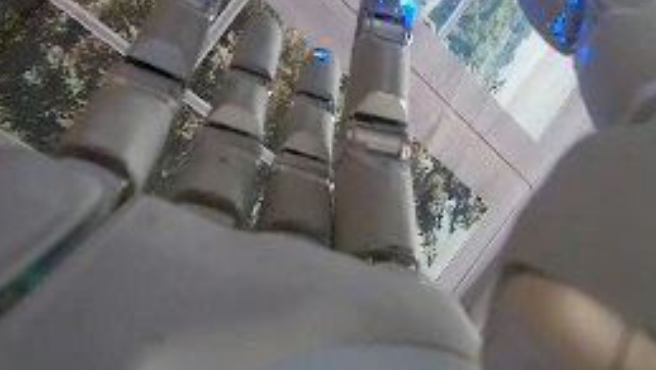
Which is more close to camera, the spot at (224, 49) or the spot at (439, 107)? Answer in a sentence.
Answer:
The nearer one is the spot at (224, 49).
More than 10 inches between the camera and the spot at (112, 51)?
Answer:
Yes.
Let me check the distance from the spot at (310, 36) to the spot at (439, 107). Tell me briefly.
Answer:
About 7 inches.
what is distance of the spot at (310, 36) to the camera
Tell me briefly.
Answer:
23 inches.
